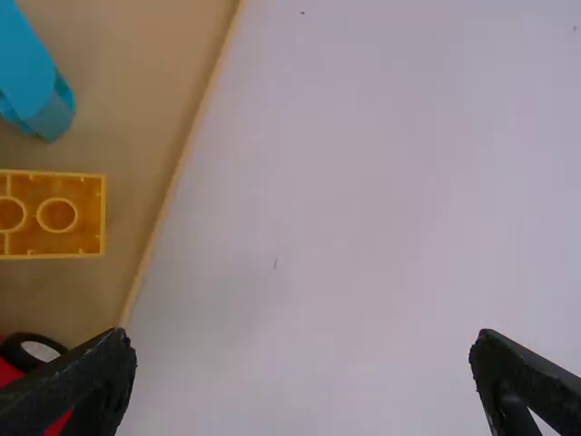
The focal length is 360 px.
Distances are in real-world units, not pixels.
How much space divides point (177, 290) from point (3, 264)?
0.069m

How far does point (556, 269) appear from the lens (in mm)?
265

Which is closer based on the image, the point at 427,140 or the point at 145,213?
the point at 145,213

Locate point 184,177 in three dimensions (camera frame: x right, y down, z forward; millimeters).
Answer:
(-55, -21, 172)

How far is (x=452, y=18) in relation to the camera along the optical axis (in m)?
0.238

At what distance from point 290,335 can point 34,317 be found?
11.5cm

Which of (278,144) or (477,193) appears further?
(477,193)

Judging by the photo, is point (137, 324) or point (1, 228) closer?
point (1, 228)

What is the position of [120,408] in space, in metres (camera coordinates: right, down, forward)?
(-0.046, 0.048, 0.090)

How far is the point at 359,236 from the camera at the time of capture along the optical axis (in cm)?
20.5

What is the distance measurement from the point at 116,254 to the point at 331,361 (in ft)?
0.408

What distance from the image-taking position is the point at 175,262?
169 millimetres

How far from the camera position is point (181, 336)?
16.8 cm

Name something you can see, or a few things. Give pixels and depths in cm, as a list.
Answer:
- yellow brick (57, 215): 13.2 cm

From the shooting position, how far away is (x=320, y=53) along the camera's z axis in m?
0.201

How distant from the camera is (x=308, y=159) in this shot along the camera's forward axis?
0.196 meters

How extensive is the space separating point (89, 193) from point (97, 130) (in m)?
0.037

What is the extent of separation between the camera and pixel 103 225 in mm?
135
